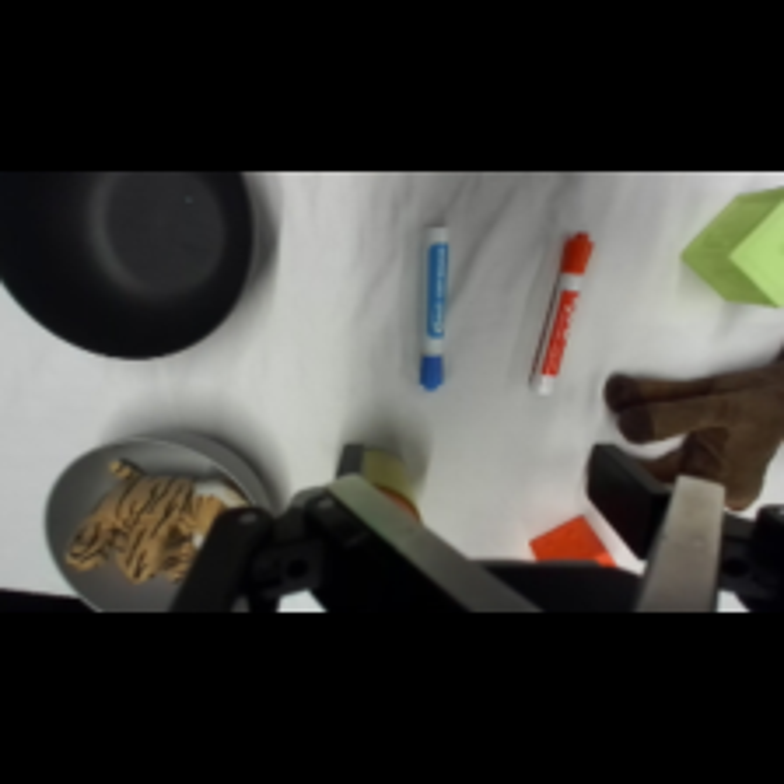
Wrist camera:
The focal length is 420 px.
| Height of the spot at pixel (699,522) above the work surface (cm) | 25.3 |
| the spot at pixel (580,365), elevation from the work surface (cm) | 0.0 |
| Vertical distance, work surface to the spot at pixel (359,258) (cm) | 0.0 |
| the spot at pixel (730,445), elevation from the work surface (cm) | 4.7 |
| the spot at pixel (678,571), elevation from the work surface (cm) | 26.8 |
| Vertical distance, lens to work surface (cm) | 33.5 |
